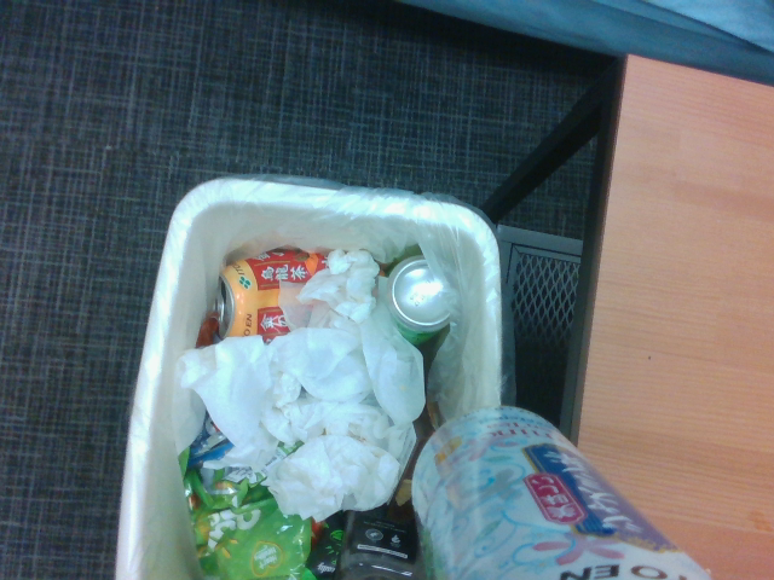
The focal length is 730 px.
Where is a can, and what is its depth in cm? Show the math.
Pixel: (420, 313)
Endpoints: (401, 262), (433, 336)
Span in pixels = sqrt((433 - 401)**2 + (336 - 262)**2) = 81 px
Real span ~ 6.2 cm
Depth = focal length * real span / span in pixels = 730 * 6.2 / 81 = 55.9 cm
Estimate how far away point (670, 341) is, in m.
0.408
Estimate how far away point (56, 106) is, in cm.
77.8
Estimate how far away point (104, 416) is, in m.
0.746
